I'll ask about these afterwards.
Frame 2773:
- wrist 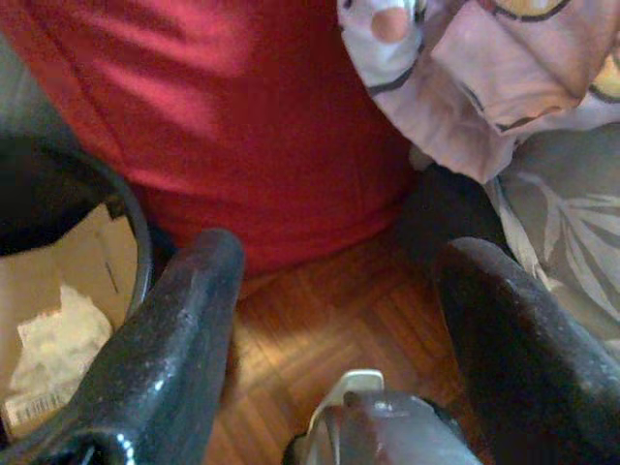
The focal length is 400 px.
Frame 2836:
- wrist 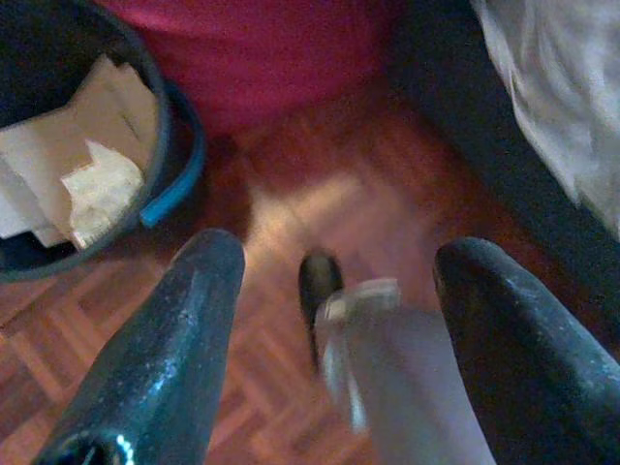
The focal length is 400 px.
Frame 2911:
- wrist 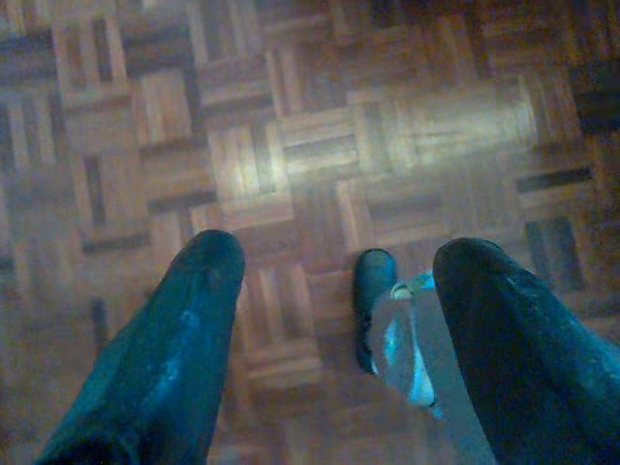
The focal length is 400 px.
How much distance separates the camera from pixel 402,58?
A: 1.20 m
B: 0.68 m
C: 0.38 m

B

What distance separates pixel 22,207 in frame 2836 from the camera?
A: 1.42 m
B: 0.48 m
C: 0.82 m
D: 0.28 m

B

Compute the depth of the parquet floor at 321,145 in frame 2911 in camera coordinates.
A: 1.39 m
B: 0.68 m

B

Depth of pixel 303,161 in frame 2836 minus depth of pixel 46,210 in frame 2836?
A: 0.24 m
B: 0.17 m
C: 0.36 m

B

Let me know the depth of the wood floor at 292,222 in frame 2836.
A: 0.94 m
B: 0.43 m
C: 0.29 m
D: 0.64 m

D

